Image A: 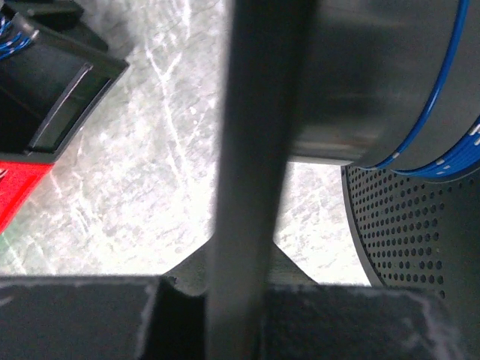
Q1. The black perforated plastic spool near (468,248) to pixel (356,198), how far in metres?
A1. 0.078m

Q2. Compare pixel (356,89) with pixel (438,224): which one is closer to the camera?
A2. pixel (356,89)

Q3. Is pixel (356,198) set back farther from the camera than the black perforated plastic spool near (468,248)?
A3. yes

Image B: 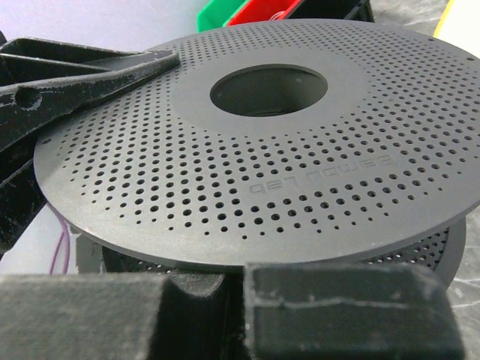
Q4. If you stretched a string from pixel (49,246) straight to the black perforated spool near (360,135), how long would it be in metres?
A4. 0.746m

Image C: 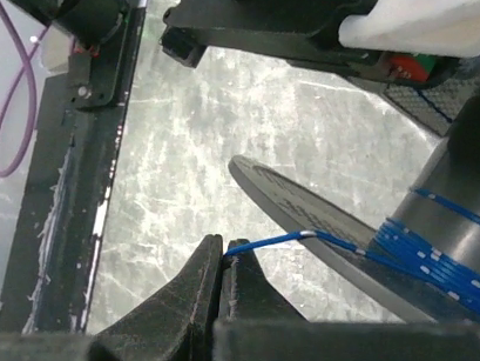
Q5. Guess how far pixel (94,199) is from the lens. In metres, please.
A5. 0.504m

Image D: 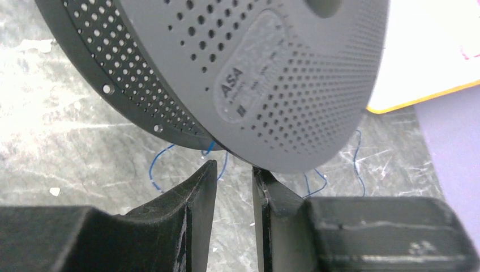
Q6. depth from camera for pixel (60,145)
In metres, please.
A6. 0.296m

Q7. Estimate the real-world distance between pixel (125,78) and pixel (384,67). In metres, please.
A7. 0.424m

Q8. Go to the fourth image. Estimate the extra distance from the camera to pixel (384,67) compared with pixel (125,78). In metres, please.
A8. 0.298m

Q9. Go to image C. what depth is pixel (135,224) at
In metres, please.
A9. 0.471m

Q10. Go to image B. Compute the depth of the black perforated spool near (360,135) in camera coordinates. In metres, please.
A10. 0.106m

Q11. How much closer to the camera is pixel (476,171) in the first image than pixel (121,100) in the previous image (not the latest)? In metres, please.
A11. 0.440m

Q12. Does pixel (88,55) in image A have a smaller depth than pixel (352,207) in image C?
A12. yes

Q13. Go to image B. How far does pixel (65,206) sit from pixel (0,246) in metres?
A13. 0.041m

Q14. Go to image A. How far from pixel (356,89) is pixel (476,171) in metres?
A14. 0.048m

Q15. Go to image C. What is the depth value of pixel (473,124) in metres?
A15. 0.163m

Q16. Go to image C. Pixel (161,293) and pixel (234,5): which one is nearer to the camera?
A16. pixel (161,293)

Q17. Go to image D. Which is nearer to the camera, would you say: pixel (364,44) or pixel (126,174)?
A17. pixel (364,44)

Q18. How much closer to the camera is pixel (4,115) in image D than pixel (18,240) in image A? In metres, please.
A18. 0.116m

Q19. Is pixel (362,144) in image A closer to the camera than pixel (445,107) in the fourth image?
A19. yes

